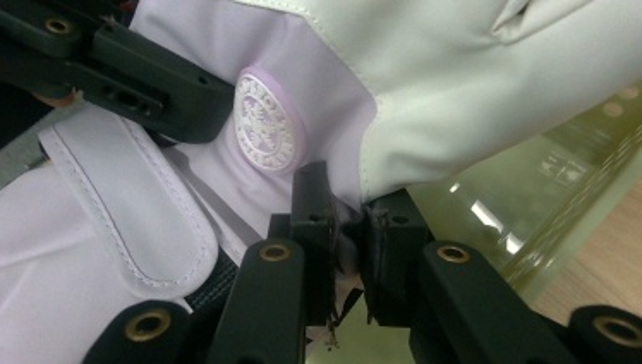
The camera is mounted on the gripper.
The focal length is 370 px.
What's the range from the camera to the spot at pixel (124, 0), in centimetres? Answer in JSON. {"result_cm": 12.2}
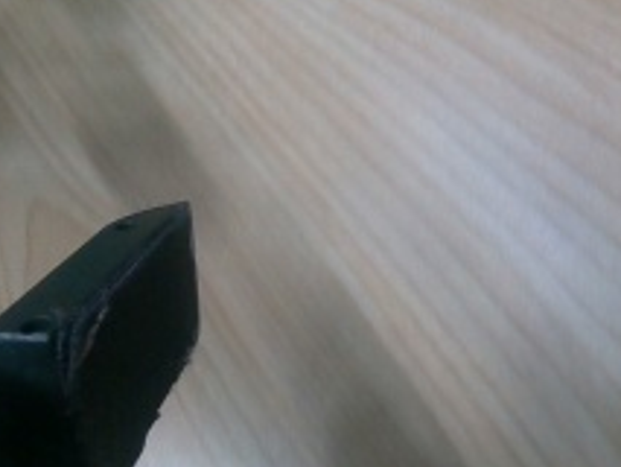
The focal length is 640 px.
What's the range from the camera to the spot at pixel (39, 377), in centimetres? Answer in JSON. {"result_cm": 6.7}
